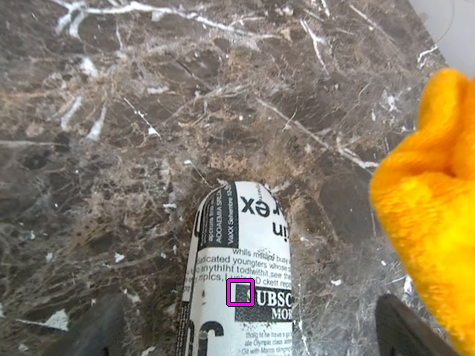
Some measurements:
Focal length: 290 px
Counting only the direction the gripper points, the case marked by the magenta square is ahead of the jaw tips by 3.9 cm.
